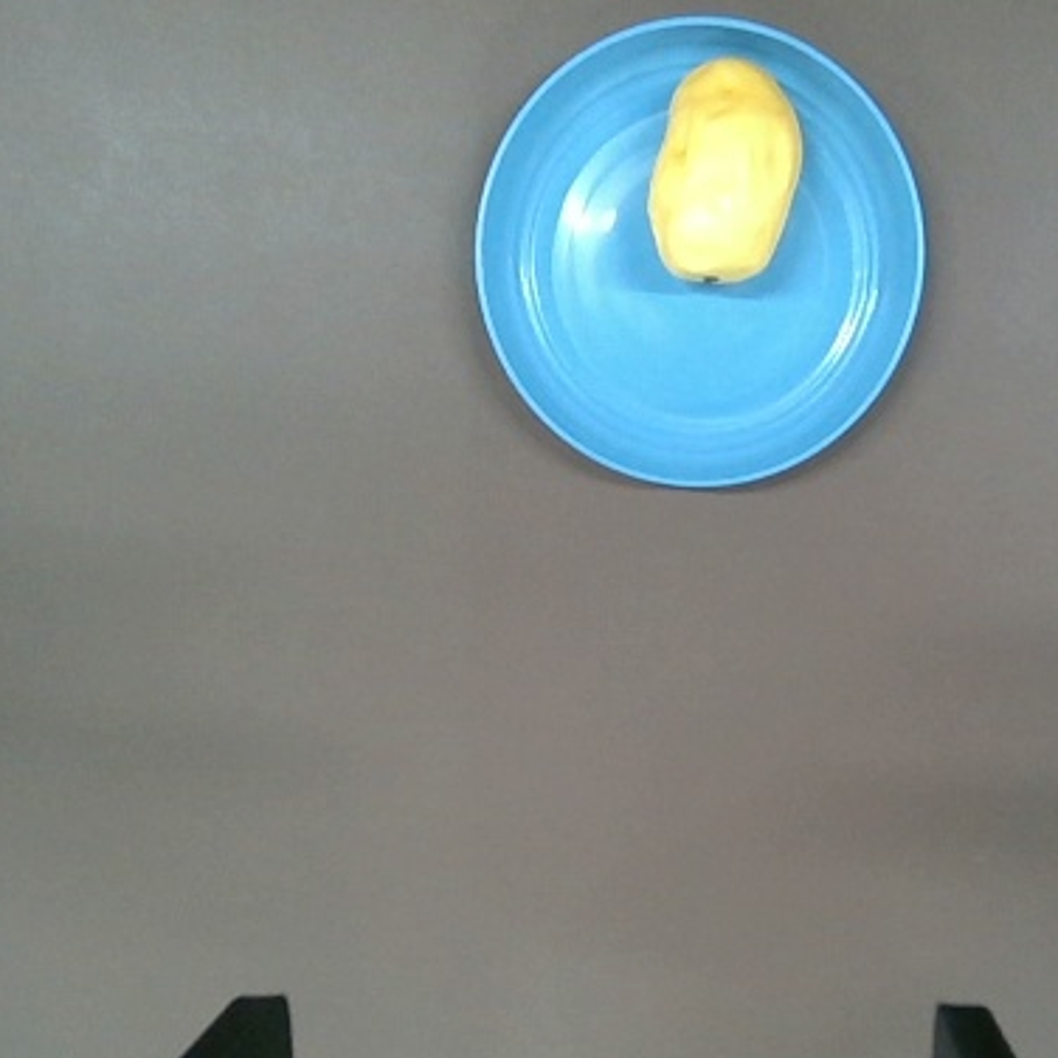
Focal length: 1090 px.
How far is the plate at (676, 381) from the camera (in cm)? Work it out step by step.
Real span: about 19.9 cm
Edge pixels: (700, 18), (700, 485)
Span in the image = 485 - 18 = 467 px
Distance from the camera = focal length * real span / span in the image = 1090 * 19.9 / 467 = 46.4 cm
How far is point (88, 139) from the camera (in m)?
0.496
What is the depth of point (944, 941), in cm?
58.3
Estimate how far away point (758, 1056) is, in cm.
60.4
